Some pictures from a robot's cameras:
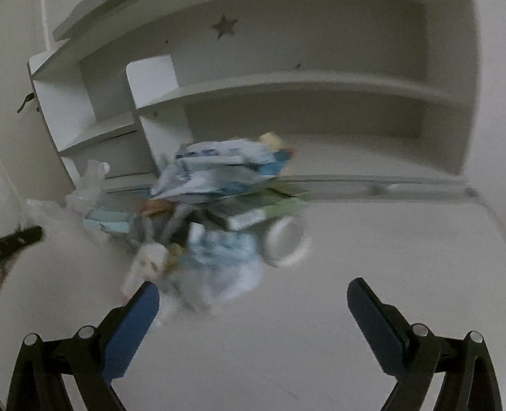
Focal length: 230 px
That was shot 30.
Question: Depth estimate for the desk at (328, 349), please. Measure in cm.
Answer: around 14.3 centimetres

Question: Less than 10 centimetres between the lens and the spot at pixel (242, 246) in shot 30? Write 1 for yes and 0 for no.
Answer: 0

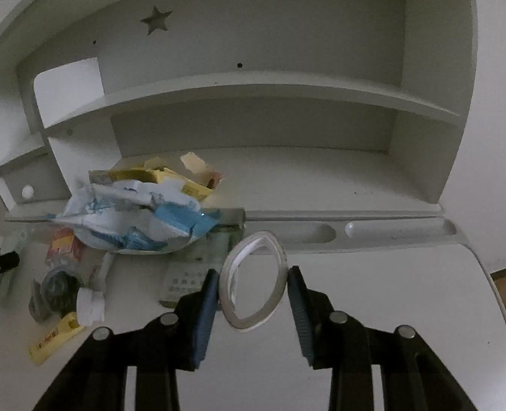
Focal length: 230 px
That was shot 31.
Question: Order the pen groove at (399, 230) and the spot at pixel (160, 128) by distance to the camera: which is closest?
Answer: the pen groove at (399, 230)

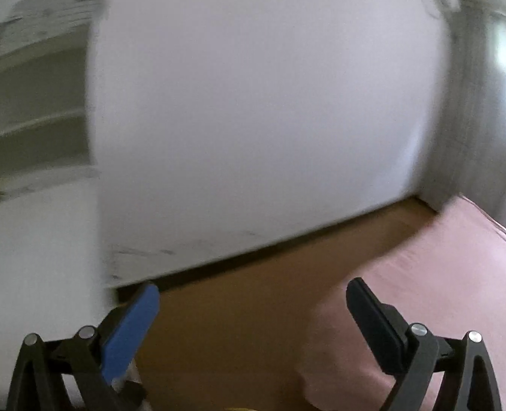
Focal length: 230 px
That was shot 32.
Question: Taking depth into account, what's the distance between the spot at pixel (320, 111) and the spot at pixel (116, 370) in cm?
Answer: around 93.9 centimetres

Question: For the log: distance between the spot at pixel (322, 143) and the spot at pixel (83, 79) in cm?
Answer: around 88.9 centimetres

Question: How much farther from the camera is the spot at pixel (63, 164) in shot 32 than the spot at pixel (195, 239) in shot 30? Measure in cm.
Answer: 20.9 centimetres

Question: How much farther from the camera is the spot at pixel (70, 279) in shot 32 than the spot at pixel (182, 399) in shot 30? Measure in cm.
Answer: 5.3 centimetres

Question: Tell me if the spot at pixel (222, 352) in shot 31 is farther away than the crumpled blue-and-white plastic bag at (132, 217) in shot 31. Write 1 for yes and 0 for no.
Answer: 0

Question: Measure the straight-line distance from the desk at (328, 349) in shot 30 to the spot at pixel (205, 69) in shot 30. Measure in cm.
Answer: around 47.0 centimetres

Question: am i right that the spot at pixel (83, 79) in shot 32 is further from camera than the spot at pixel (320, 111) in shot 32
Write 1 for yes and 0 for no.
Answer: 0

